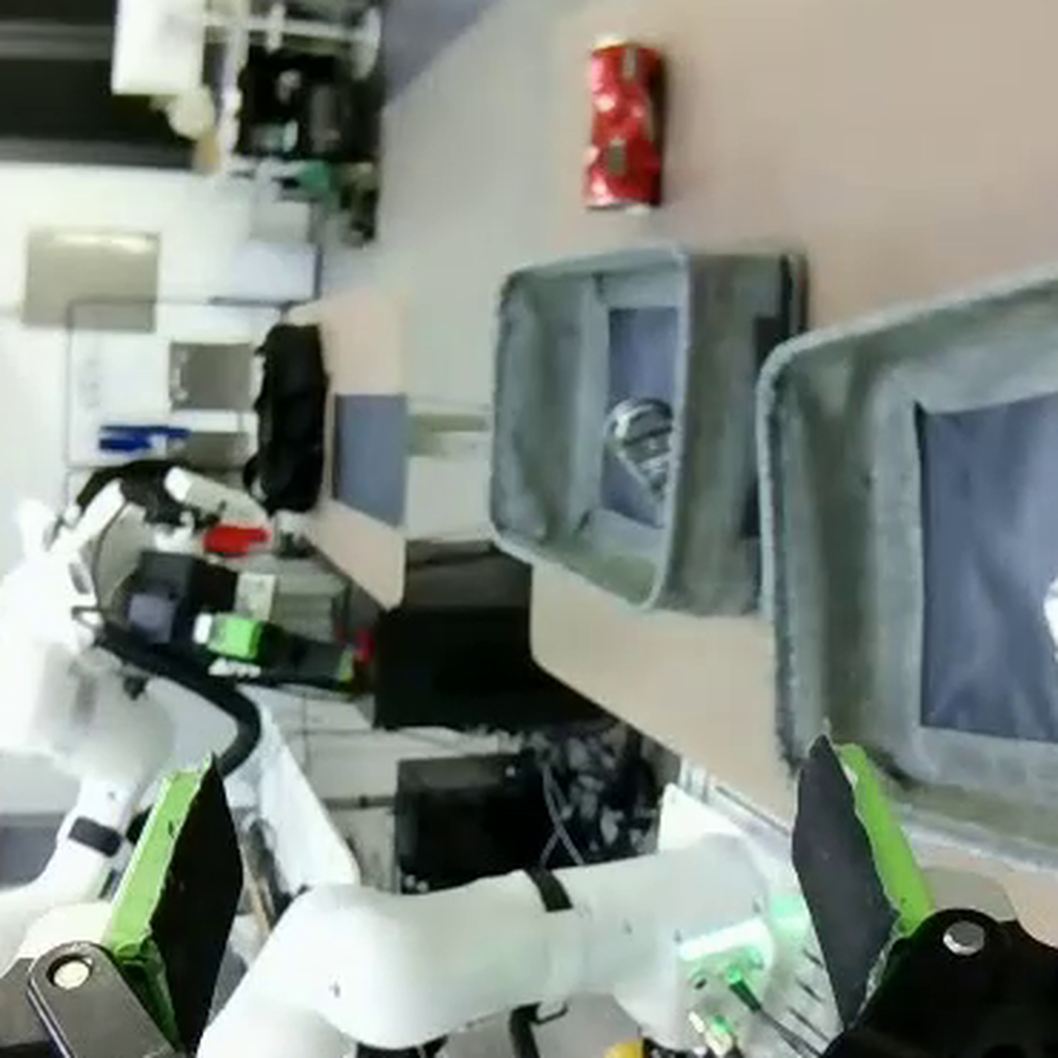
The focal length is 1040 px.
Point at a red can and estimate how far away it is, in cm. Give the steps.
Location: (624, 118)
Edge pixels: (589, 123), (664, 127)
Size in the image = √((664 − 589)² + (127 − 123)²) = 75 px
Actual size ≈ 5.6 cm
Depth = focal length × actual size ÷ size in the image = 1040 × 5.6 ÷ 75 = 77.7 cm
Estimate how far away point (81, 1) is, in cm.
501.4
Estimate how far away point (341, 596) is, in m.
2.237
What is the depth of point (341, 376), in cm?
231.5
